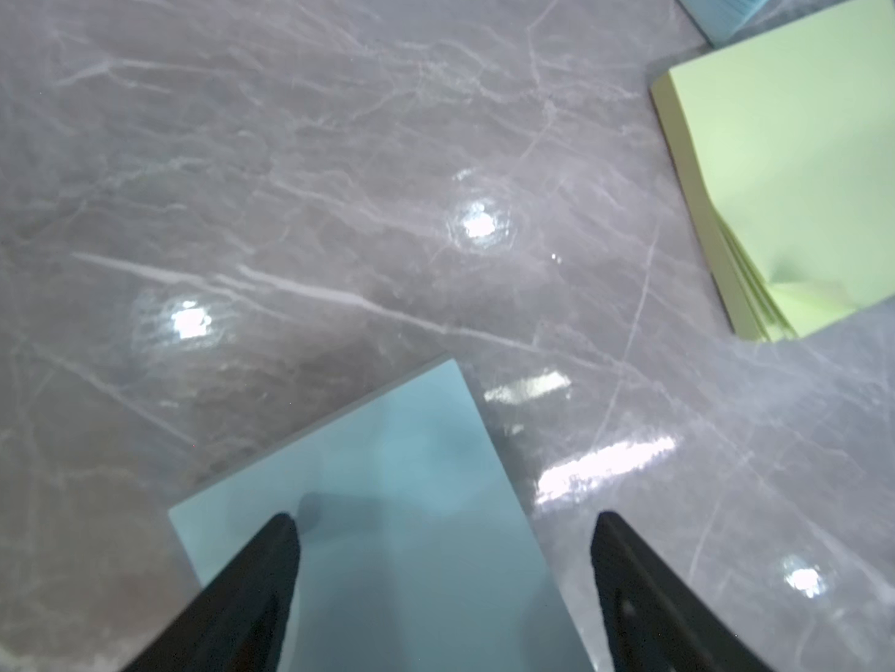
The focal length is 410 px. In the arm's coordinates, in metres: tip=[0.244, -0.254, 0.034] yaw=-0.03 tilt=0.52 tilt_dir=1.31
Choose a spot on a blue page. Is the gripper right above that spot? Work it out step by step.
Blue page: at (397, 463)
Spot straight below the gripper: (444, 517)
Gap right in the image ≈ -0.011 m
Gap up in the image ≈ 0.013 m
Image right, in the arm's axes = (cos(yaw), sin(yaw)) = (cos(-0.03), sin(-0.03)) = (1.000, -0.030)
Image up, in the arm's axes = (-sin(yaw), cos(yaw)) = (0.030, 1.000)
Move = gap right · image right + gap up · image up = -0.011 · (1.000, -0.030) + 0.013 · (0.030, 1.000) = (-0.011, 0.013) m
Goal = tip + move = (0.244, -0.254) + (-0.011, 0.013) = (0.233, -0.241) m
Length of the move = √((-0.011)² + 0.013²) = 0.017 m
Lined up (within 0.02 m)? 0.017 < 0.02, so yes
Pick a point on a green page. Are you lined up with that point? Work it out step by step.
Green page: at (850, 203)
Spot straight below the gripper: (444, 517)
Gap right in the image ≈ 0.114 m
Gap up in the image ≈ 0.076 m
Image right, in the arm's axes = (cos(yaw), sin(yaw)) = (cos(-0.03), sin(-0.03)) = (1.000, -0.030)
Image up, in the arm's axes = (-sin(yaw), cos(yaw)) = (0.030, 1.000)
Move = gap right · image right + gap up · image up = 0.114 · (1.000, -0.030) + 0.076 · (0.030, 1.000) = (0.116, 0.073) m
Goal = tip + move = (0.244, -0.254) + (0.116, 0.073) = (0.360, -0.181) m
Length of the move = √(0.116² + 0.073²) = 0.137 m
Lined up (within 0.02 m)? 0.137 ≥ 0.02, so no
